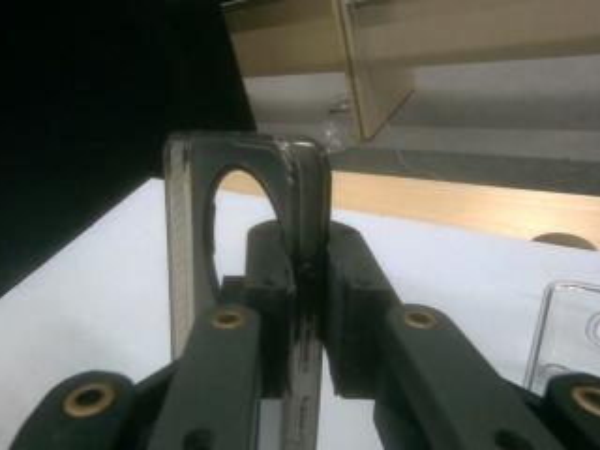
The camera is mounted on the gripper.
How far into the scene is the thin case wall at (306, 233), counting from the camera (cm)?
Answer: around 9.5 cm
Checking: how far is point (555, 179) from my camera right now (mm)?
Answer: around 1439 mm
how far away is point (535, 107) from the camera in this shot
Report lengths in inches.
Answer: around 71.7 in
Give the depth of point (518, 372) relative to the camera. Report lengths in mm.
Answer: around 275 mm
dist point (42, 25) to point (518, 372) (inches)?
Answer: around 50.1 in
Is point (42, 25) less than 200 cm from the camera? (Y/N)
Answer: Y
